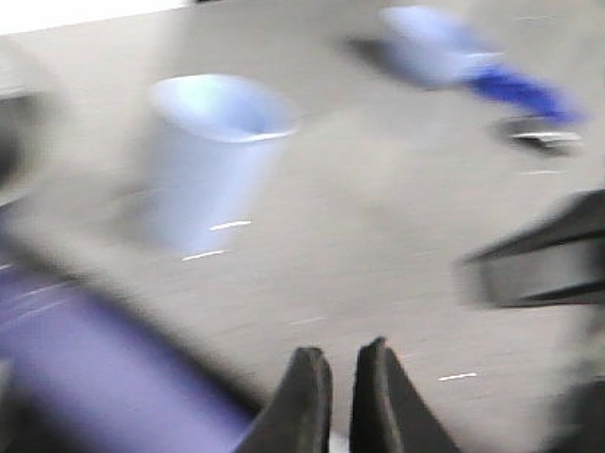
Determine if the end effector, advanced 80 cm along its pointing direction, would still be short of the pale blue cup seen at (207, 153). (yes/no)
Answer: no
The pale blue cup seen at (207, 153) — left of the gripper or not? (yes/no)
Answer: yes
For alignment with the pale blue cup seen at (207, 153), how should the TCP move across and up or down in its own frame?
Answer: 8.4 cm to the left and 6.5 cm down
